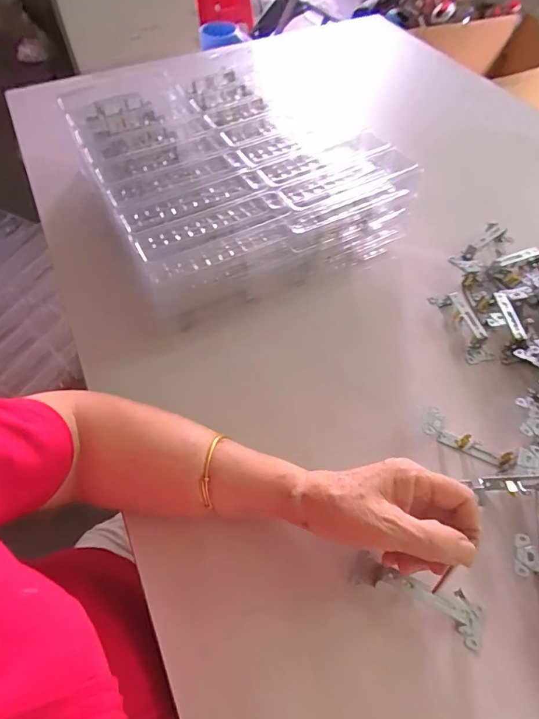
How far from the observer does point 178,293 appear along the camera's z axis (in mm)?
451

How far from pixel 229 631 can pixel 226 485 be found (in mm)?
127

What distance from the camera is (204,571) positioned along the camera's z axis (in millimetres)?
362

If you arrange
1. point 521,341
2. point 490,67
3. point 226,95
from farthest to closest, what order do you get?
point 490,67
point 226,95
point 521,341

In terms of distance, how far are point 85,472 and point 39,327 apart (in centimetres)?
50.6

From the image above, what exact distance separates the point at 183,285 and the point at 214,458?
200 mm

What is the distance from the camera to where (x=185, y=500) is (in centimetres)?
33.9

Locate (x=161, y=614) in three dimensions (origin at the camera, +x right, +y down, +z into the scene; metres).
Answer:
(-0.093, 0.218, 0.343)

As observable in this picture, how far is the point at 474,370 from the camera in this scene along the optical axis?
1.557 feet

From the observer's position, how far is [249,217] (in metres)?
0.484

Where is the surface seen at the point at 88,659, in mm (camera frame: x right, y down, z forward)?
(-102, 169, 225)

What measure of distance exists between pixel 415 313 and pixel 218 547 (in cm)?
35.4

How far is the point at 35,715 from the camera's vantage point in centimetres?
18.4

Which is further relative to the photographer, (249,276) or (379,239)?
(379,239)

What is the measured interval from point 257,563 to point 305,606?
0.053 metres

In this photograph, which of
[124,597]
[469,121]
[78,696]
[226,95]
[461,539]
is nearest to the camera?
[78,696]

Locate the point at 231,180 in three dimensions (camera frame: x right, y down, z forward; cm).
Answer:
(-4.8, -22.3, 51.7)

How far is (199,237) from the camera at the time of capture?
1.539 ft

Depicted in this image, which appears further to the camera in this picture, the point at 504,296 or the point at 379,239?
the point at 379,239

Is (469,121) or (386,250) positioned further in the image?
(469,121)

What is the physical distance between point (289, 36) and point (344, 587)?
126.5 centimetres

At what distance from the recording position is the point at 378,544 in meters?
0.285

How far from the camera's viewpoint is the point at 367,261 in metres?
0.571
